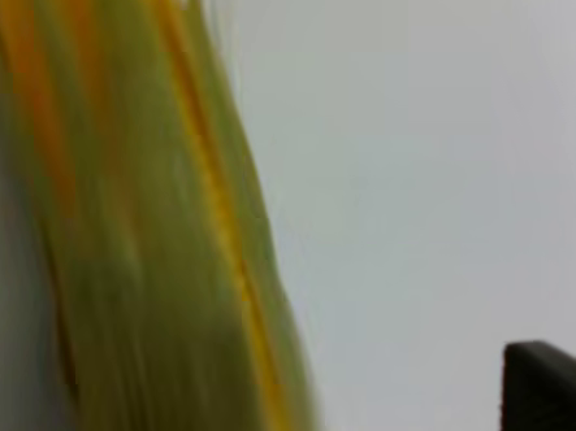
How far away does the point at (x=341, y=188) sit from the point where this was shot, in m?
The point at (x=341, y=188) sits about 0.216 m away.
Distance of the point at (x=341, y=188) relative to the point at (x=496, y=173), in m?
~0.068 m
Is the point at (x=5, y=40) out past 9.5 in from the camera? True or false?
false
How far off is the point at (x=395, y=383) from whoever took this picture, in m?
Estimated at 0.218 m.
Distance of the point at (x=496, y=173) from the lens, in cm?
Roughly 25.9 cm from the viewpoint.
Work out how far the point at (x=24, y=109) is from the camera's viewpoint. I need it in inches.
I'd say 6.1 in.
